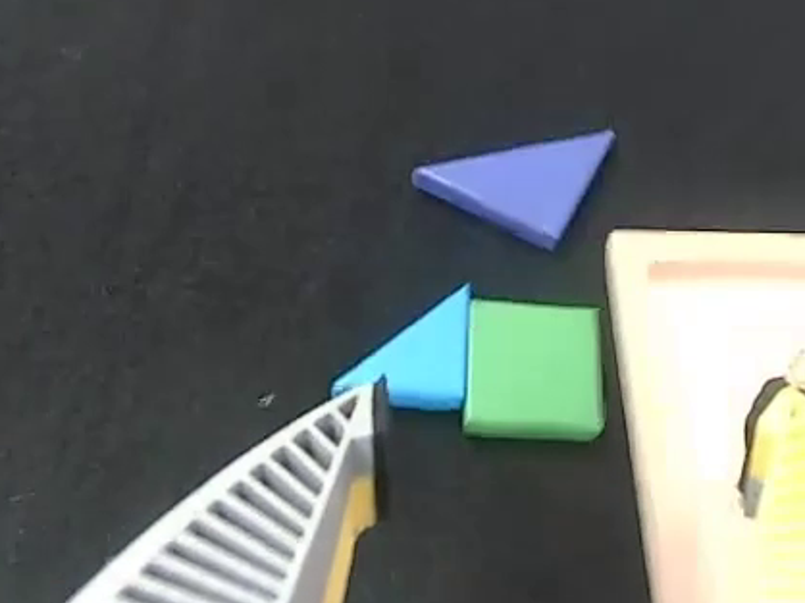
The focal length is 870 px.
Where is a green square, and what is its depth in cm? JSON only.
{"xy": [534, 355], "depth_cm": 22.9}
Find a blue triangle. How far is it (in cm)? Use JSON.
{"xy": [422, 361], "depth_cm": 22.7}
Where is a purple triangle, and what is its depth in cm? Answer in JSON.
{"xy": [524, 187], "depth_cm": 25.8}
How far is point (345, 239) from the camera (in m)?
0.253
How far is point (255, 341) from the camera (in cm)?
23.5
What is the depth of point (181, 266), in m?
0.244
